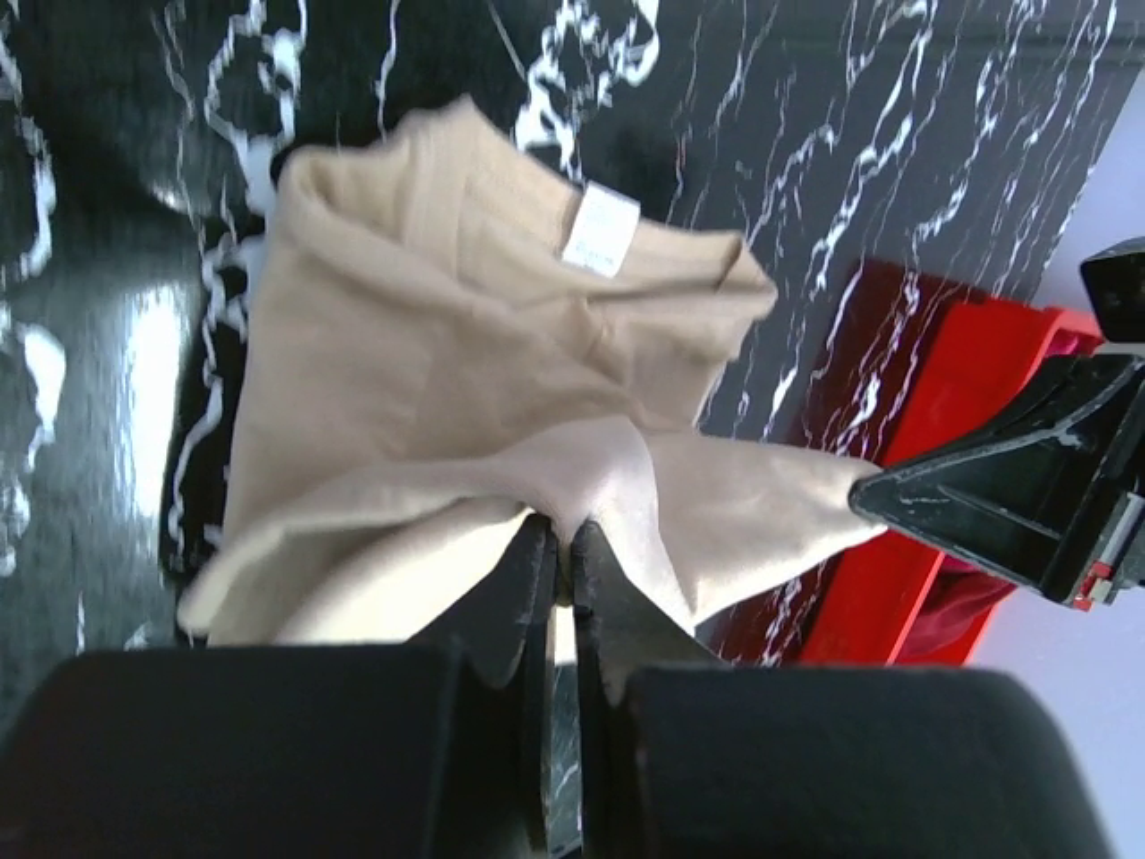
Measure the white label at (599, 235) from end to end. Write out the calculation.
True span ≈ 3.2 cm
Endpoints: (588, 268), (616, 191)
Span in the image = sqrt((616 - 588)^2 + (268 - 191)^2) = 82 px
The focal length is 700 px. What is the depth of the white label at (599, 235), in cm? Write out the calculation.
Depth = focal length * true span / span in the image = 700 * 3.2 / 82 = 27.3 cm
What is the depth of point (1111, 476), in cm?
26.5
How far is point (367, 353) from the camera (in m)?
0.237
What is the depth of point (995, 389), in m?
0.510
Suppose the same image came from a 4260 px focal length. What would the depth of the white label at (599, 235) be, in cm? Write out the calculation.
Depth = focal length * true span / span in the image = 4260 * 3.2 / 82 = 166.2 cm
